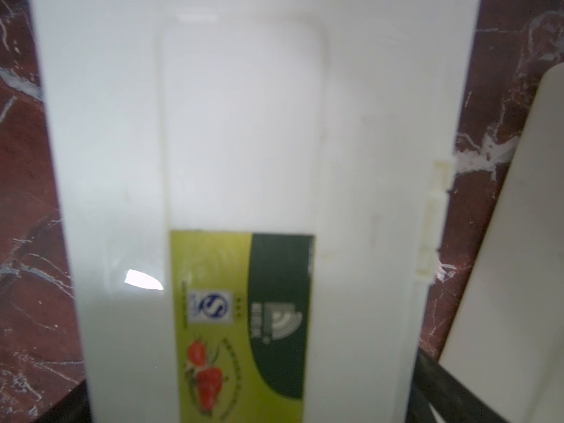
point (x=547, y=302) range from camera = 11.9 cm.
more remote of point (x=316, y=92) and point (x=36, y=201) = Point (x=36, y=201).
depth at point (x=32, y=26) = 11.9 cm.
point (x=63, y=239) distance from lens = 14.2 cm.
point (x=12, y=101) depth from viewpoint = 12.5 cm.
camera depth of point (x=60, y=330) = 15.4 cm.
